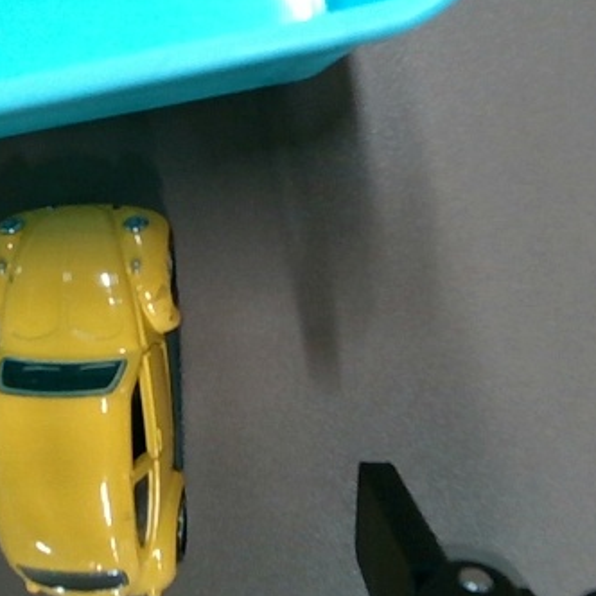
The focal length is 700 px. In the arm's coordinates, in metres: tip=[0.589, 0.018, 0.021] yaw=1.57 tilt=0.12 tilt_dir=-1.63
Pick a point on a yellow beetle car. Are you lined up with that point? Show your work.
Yellow beetle car: pixel (81, 399)
Spot straight below the gripper: (157, 492)
Gap right in the image ≈ -0.015 m
Gap up in the image ≈ 0.026 m
Image right, in the arm's axes = (cos(yaw), sin(yaw)) = (cos(1.57), sin(1.57)) = (0.001, 1.000)
Image up, in the arm's axes = (-sin(yaw), cos(yaw)) = (-1.000, 0.001)
Move = gap right * image right + gap up * image up = -0.015 * (0.001, 1.000) + 0.026 * (-1.000, 0.001) = (-0.026, -0.015) m
New position = tip + move = (0.589, 0.018) + (-0.026, -0.015) = (0.563, 0.003) m
Distance to move = sqrt((-0.026)^2 + (-0.015)^2) = 0.030 m
Lined up (within 0.02 m)? 0.030 >= 0.02, so no
